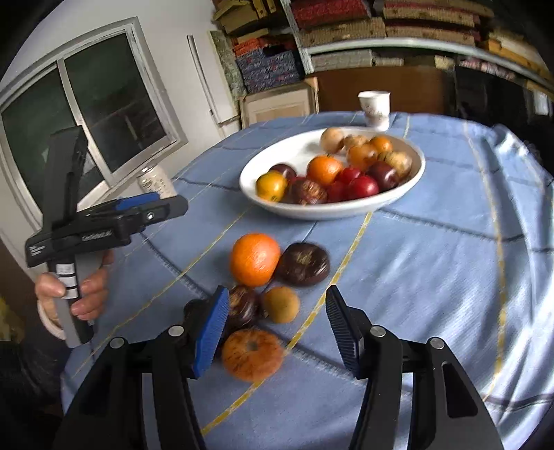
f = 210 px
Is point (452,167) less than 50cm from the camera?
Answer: Yes
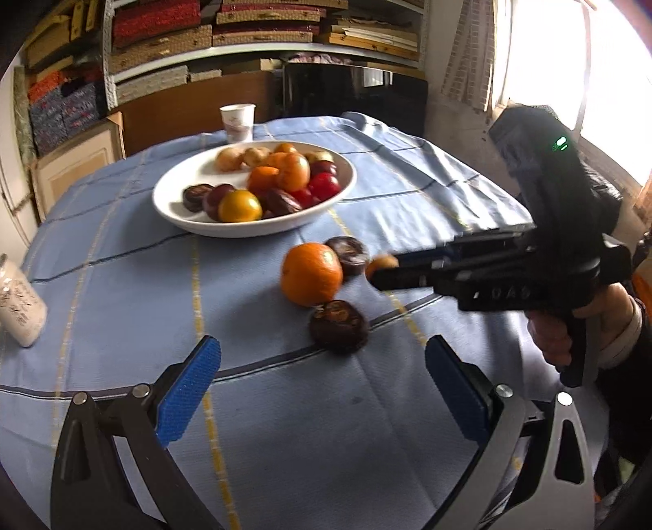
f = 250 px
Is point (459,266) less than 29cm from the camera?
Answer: Yes
